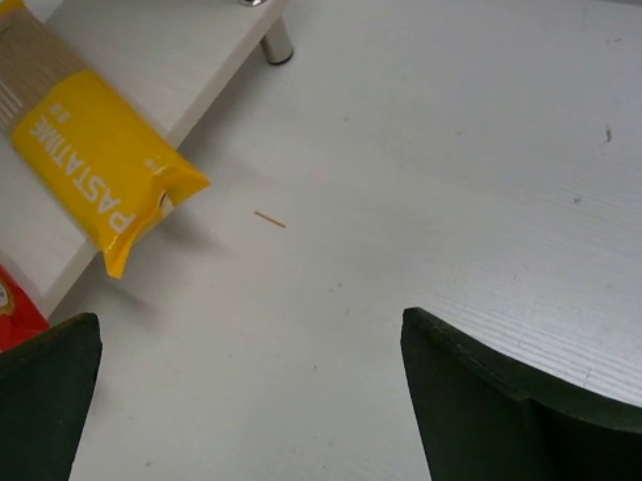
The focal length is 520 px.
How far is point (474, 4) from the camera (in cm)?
42.2
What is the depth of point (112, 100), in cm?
36.4
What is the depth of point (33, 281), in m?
0.349
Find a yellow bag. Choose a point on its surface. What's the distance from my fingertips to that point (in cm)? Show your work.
Where the fingertips would meet: pixel (250, 322), depth ≈ 14.9 cm
Yellow bag: pixel (115, 172), depth ≈ 32.2 cm
Ahead = object depth - fingertip depth = 32.2 - 14.9 = 17.3 cm
Right of the fingertips ≈ -9.0 cm
Down from the fingertips ≈ -7.0 cm
Distance = √(ahead² + right² + down²) = √(17.3² + (-9.0)² + (-7.0)²) = 20.7 cm
